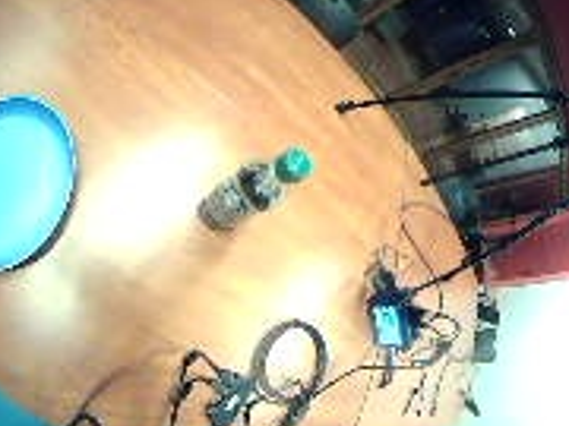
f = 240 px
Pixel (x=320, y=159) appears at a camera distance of 577 mm.
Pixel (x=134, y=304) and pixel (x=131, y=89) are 351 mm apart.
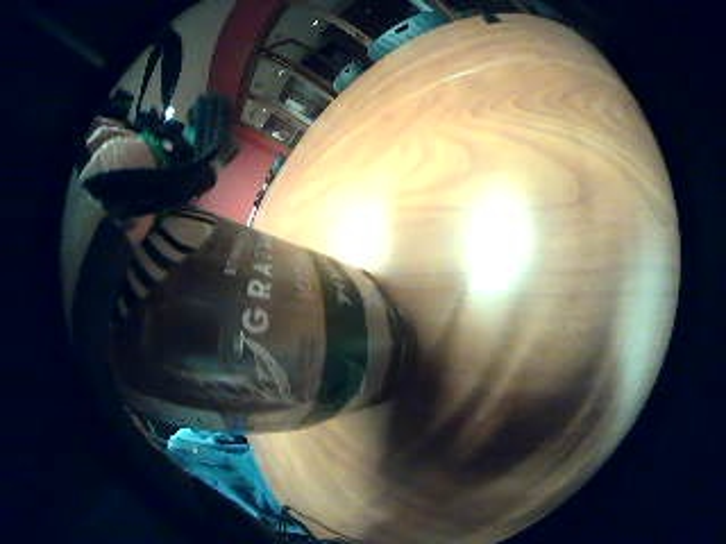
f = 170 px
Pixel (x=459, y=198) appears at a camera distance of 69 mm.
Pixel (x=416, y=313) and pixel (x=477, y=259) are 33 mm apart.
